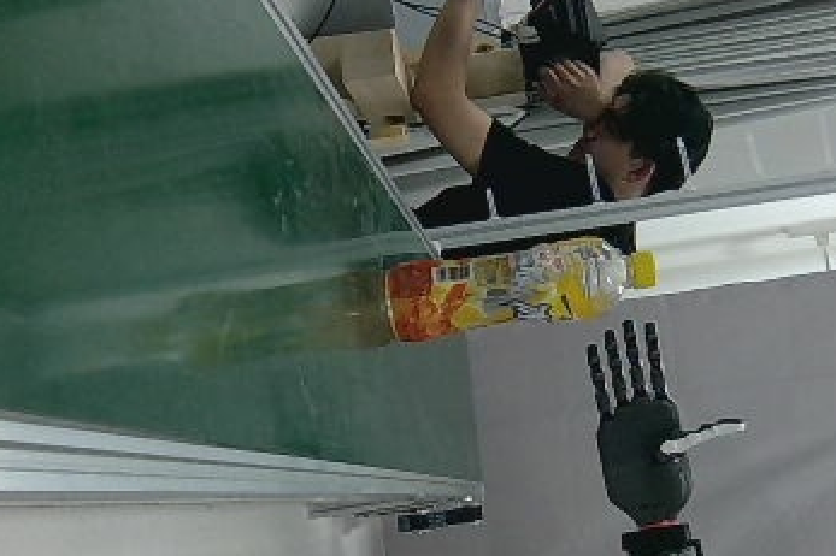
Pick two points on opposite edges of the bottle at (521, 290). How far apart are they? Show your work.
True size: about 6.1 cm
Opposite edges: (516, 250), (526, 320)
Size in pixels = sqrt((526 - 516)^2 + (320 - 250)^2) = 71 px
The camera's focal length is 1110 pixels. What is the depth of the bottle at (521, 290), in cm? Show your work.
Depth = focal length * true size / size in pixels = 1110 * 6.1 / 71 = 95.4 cm
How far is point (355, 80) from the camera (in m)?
1.917
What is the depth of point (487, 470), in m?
1.761
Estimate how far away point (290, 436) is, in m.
0.553
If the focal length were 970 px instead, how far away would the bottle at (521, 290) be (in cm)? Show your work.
Depth = focal length * true size / size in pixels = 970 * 6.1 / 71 = 83.3 cm
